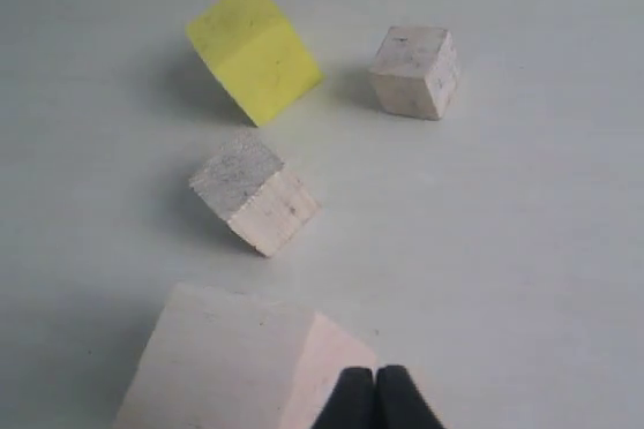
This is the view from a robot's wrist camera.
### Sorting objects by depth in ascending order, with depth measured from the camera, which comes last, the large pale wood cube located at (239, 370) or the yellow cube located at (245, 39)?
the yellow cube

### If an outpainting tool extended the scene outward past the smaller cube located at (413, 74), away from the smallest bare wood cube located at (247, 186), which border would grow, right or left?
right

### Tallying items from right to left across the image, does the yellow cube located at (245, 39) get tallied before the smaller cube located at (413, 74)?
no

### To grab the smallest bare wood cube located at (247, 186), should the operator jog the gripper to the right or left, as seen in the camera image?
left

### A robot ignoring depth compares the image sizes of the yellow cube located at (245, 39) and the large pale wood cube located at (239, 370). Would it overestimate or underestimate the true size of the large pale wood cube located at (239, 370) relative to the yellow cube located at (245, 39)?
overestimate

